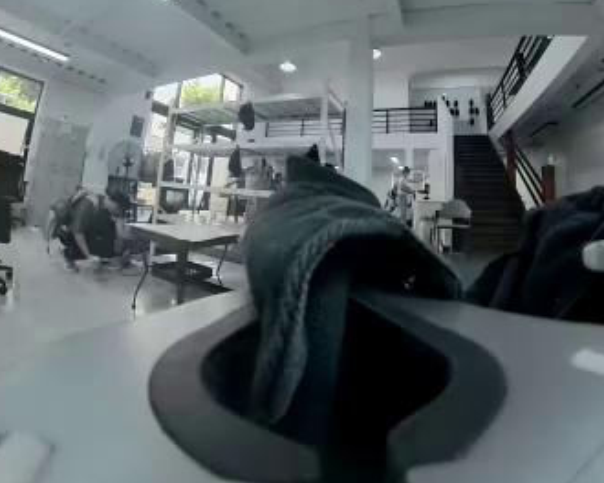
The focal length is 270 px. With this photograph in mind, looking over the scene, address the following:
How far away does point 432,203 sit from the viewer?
3.983 m

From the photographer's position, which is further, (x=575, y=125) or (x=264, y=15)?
(x=575, y=125)

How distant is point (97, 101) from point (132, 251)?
3.215 meters

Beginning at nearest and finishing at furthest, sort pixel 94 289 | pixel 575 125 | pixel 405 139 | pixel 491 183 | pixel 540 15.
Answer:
pixel 540 15 < pixel 94 289 < pixel 575 125 < pixel 491 183 < pixel 405 139

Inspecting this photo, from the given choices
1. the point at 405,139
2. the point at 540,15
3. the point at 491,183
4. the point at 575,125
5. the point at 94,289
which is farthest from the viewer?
the point at 405,139

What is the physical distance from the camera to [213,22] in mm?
2242

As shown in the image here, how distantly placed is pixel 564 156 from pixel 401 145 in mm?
4450

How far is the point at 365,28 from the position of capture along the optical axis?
2124 millimetres

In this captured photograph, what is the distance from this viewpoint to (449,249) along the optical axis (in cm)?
399.4

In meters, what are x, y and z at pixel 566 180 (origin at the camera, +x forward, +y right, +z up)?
(4.084, 5.228, 0.788)

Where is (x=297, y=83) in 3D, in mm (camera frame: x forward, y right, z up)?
(6045, -160, 3883)

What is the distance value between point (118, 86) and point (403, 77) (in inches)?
313.29

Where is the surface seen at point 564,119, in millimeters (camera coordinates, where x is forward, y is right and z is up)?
(3756, 5258, 1973)

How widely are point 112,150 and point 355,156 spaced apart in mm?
4907

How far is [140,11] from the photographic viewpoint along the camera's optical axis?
2118mm

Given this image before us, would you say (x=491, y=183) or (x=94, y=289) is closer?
(x=94, y=289)

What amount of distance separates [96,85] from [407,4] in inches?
217.17

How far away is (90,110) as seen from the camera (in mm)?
4134

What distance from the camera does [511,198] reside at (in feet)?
14.998

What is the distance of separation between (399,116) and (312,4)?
21.567 ft

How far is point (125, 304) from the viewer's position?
2.401 meters

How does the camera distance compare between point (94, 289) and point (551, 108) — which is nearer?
point (94, 289)

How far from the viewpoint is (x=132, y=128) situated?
5012 millimetres
